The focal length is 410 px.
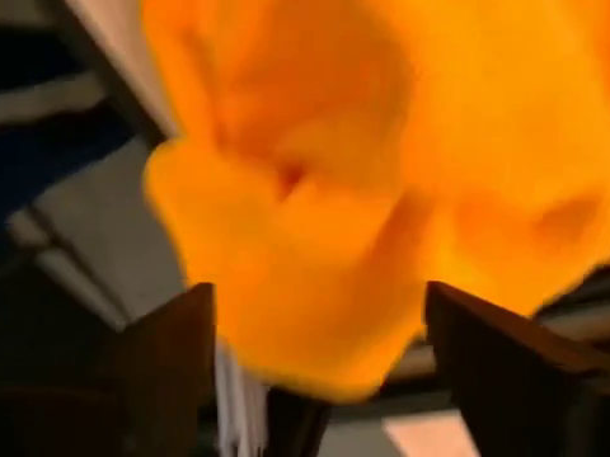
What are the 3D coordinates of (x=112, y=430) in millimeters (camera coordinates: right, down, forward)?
(-26, 28, 55)

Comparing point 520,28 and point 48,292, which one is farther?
point 48,292

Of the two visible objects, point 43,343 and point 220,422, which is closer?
point 220,422

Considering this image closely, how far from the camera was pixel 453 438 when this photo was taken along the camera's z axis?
312 millimetres

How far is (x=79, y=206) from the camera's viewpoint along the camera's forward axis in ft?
4.757

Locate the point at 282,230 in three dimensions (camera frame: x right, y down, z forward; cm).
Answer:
(-0.9, 0.1, 16.7)

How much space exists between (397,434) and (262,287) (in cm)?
22.9

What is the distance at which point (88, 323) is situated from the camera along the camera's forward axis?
64.70 inches

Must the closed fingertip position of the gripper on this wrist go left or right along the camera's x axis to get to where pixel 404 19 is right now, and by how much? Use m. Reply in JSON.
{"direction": "right", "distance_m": 0.027}

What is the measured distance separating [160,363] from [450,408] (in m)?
0.264

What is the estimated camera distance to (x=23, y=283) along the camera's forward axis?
1460 millimetres

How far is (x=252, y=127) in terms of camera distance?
17.9cm

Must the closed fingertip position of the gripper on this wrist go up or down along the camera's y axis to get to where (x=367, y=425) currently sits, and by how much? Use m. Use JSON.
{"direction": "down", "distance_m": 0.137}

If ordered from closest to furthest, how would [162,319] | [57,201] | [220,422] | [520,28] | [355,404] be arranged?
[162,319]
[520,28]
[220,422]
[355,404]
[57,201]

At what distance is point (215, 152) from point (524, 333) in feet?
0.457

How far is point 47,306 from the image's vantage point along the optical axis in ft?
4.981

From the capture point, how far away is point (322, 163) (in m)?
0.169

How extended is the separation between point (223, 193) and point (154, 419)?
0.375 feet

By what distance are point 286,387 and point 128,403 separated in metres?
0.208

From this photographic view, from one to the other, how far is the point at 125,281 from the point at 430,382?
60.80 inches

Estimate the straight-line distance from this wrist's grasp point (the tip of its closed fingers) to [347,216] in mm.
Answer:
59

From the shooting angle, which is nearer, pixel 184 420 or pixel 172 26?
pixel 184 420

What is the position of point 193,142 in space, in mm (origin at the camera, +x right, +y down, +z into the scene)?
(-49, -37, 178)

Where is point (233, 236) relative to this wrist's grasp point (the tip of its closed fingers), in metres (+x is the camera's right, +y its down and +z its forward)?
(-0.036, -0.015, 0.063)

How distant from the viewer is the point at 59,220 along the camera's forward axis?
1.521m

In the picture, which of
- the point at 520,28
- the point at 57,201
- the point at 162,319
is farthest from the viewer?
the point at 57,201

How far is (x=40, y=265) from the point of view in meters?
1.524
